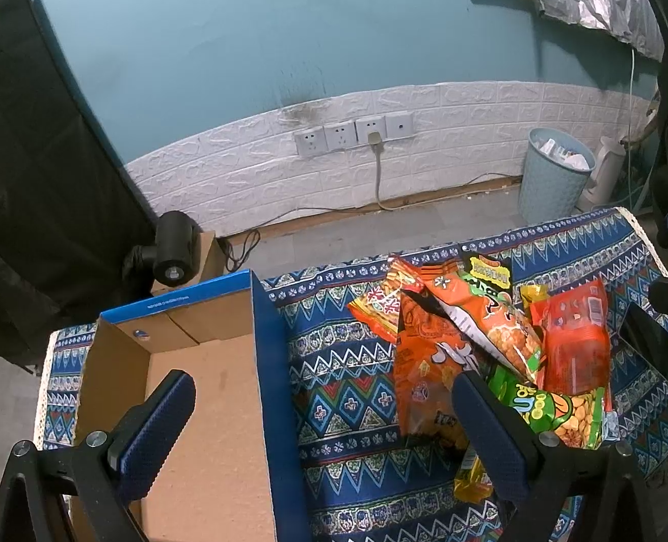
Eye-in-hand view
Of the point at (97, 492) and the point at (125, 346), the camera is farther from the point at (125, 346).
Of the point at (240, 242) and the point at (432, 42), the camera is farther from the point at (240, 242).
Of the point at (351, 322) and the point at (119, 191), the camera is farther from the point at (119, 191).
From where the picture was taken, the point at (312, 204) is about 98.6 cm away.
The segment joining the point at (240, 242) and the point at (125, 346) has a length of 71.7 cm.
